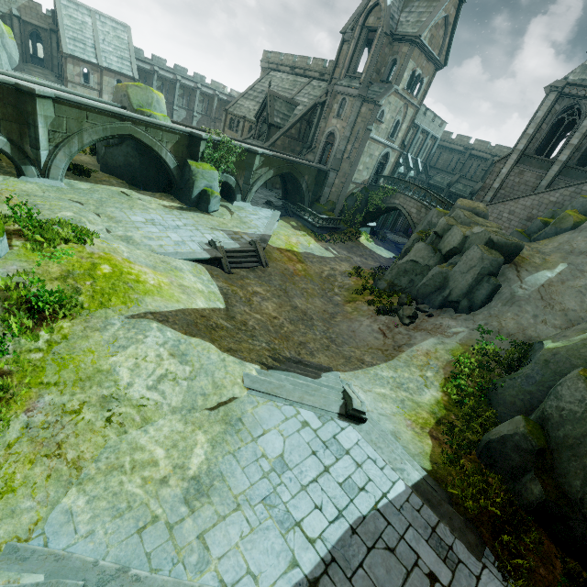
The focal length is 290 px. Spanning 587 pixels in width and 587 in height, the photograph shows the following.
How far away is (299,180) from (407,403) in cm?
2479

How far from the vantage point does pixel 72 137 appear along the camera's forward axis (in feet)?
57.1

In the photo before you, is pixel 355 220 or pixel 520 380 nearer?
pixel 520 380

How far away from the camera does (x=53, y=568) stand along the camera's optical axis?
488 centimetres

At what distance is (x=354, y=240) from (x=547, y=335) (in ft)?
68.9

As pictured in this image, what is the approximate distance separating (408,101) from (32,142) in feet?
108

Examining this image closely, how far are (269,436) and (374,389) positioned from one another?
6029mm

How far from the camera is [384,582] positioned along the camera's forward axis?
6.21m

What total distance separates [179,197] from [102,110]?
22.0ft

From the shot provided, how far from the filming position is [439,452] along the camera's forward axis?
32.9 ft

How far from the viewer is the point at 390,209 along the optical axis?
35656mm

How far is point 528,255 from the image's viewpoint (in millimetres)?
18156

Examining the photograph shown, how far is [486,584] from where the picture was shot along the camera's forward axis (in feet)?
22.3

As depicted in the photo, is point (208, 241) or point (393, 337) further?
point (208, 241)

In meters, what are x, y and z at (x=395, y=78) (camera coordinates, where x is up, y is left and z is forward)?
(21.17, -10.07, 28.89)

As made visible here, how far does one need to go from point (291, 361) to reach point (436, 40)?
35.3 metres

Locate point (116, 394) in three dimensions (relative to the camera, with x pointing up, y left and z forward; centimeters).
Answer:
(-258, 453, 748)

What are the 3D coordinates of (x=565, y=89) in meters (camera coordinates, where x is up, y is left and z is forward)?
(16.65, -22.19, 23.95)

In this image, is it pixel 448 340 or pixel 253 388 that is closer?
pixel 253 388

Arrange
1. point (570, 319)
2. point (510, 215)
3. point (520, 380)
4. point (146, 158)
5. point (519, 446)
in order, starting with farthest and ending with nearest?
1. point (510, 215)
2. point (146, 158)
3. point (570, 319)
4. point (520, 380)
5. point (519, 446)

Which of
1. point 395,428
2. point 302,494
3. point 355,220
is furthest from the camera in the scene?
point 355,220

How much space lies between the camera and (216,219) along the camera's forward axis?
867 inches

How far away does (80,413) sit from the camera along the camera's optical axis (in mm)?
6820
